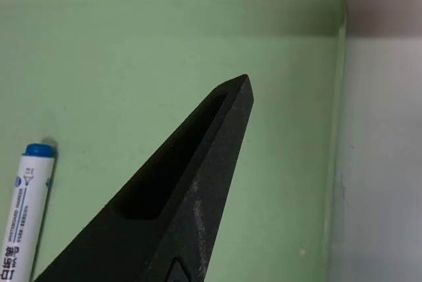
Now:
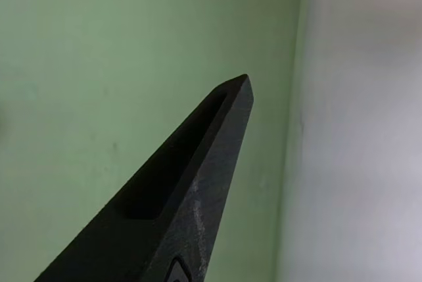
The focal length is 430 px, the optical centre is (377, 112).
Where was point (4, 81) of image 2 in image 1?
[72, 157]
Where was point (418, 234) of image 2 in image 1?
out of view
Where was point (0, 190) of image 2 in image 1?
hidden
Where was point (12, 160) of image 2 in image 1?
[69, 234]
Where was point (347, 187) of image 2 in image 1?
[392, 256]
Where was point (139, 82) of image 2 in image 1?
hidden
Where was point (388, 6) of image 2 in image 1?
out of view
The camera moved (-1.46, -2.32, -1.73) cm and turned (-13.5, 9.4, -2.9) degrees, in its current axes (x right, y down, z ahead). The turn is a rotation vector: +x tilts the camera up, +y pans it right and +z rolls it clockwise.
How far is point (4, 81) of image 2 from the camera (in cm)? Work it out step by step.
Match in image 1: (72, 157)
Lens distortion: too large to triangulate
Depth by eye ≈ 24.7 cm
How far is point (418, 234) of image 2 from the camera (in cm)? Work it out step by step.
Match in image 1: out of view, so can't triangulate
Depth by eye ≈ 25.1 cm
